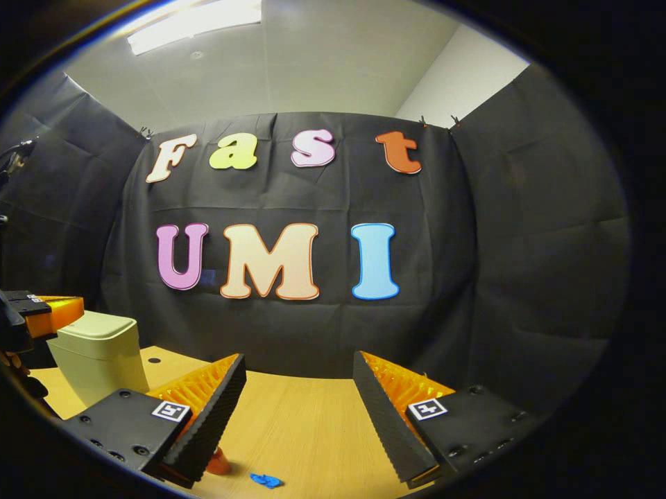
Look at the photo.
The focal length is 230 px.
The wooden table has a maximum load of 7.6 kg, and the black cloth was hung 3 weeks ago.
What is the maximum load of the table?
7.6 kg

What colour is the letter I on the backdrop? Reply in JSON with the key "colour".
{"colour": "blue"}

Point (214,306) is how far from point (300,171) (inches)? Return JSON.
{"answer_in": 27.1}

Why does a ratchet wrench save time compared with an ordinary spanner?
It can turn a bolt with back-and-forth strokes without being lifted off and refitted each time.

Straight-line distance, point (184,143) to the table near (301,430) (inches)? Return JSON.
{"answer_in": 58.9}

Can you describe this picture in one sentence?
A fisheye view from a gripper shows its two black and orange fingers over a wooden table, with a pale green bin to the left and colourful letters on a black cloth backdrop.

